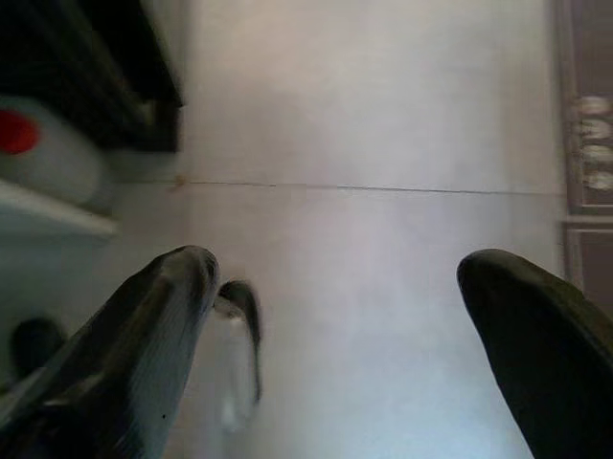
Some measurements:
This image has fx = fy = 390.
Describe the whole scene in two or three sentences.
A pale tiled floor with a thin dark seam fills most of the view, and two dark gripper fingers come in from the lower corners. On the left are a whitish container with a red top, a dark structure above it, and a blurry pale object with a dark end near the left finger. A brownish patterned border runs down the right edge.
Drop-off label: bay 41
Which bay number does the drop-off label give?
The label gives bay 41.
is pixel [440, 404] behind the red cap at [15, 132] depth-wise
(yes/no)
yes
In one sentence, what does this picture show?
It is a blurry view of a pale tiled floor, with two dark gripper fingers reaching in from the bottom and a few objects along the left side.
